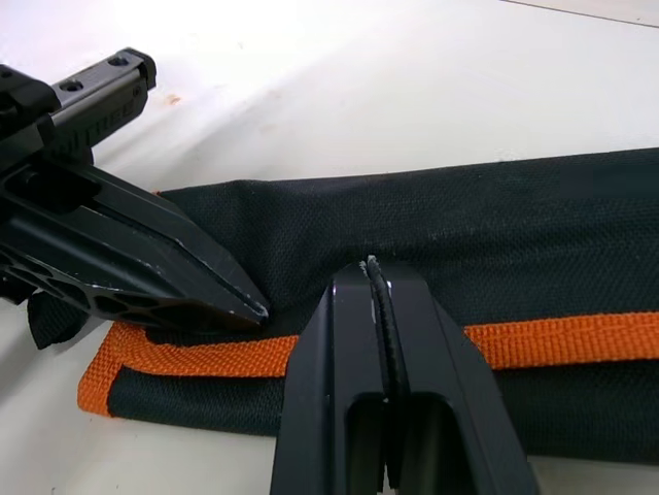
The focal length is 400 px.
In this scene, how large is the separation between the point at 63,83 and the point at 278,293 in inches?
3.37

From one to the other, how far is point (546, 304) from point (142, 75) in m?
0.134

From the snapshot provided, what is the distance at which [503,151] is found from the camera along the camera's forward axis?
0.126m

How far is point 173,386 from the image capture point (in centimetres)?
9.9

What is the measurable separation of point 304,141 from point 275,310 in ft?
0.238

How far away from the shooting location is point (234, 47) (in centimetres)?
21.2

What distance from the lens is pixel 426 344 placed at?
65 millimetres

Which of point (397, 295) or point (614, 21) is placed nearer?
point (397, 295)

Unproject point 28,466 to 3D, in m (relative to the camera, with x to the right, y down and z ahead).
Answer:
(-0.075, 0.056, 0.101)

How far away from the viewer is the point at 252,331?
102 millimetres

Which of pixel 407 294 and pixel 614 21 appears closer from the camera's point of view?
pixel 407 294

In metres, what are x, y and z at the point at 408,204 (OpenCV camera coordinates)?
(0.023, -0.010, 0.114)

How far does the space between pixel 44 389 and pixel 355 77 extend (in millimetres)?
158

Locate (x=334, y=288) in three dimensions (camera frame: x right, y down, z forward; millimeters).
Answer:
(1, 9, 78)

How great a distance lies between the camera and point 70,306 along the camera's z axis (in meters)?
0.121

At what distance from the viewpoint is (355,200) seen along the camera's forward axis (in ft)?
0.384

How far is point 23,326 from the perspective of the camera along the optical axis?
0.422ft

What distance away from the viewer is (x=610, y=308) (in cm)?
8.8

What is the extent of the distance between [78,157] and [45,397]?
6.8 centimetres

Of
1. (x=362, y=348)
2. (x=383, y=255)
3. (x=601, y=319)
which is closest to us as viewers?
(x=362, y=348)

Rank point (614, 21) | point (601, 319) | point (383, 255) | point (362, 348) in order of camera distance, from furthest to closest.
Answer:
point (614, 21) → point (383, 255) → point (601, 319) → point (362, 348)

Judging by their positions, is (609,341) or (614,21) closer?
(609,341)
